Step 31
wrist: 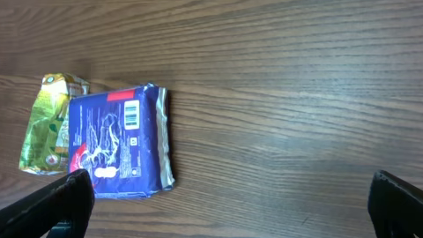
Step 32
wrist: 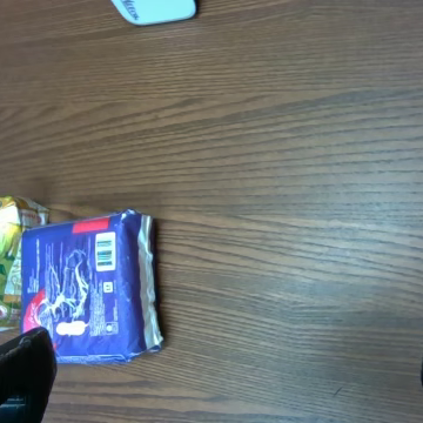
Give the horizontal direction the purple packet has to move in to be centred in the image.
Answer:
right
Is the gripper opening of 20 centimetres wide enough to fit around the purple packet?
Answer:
yep
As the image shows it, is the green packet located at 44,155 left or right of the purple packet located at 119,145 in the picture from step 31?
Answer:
left
